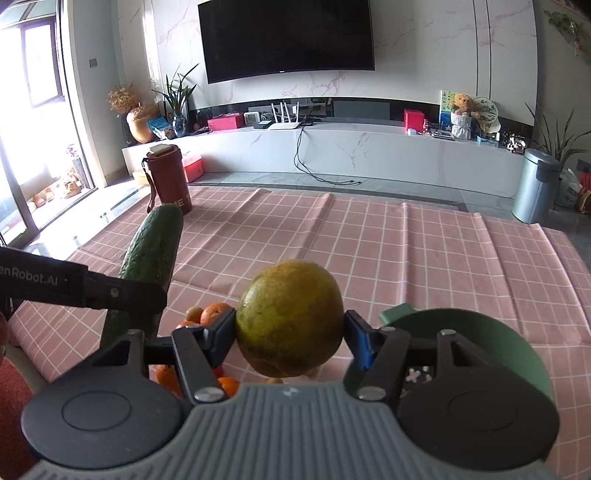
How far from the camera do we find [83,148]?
6.736ft

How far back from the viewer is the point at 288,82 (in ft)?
5.539

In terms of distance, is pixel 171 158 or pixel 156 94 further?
pixel 156 94

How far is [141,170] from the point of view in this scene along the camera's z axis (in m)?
2.046

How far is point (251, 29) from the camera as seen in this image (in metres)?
1.411

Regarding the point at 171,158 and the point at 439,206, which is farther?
the point at 439,206

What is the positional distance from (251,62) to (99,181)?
1.868 meters

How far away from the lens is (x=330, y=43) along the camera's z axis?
135.6 centimetres

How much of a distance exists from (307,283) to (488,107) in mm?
1944

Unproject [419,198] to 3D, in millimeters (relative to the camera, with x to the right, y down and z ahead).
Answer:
(724, -283, 1429)

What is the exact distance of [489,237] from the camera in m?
0.425

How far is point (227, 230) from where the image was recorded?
0.526 metres

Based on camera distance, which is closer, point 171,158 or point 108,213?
point 171,158

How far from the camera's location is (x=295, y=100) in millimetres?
1762

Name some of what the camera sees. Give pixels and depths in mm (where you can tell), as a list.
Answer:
- tumbler (168,177): 547 mm
- oranges (216,312)
- green perforated basket (480,332): 210 mm
- cloth (406,251): 424 mm
- yellow-green citrus (290,319): 110 mm
- cucumber (153,259): 149 mm

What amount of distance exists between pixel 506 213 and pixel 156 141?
2626 mm

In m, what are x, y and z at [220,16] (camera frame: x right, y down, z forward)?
(-0.496, -1.624, 1.377)

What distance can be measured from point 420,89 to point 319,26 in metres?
0.763
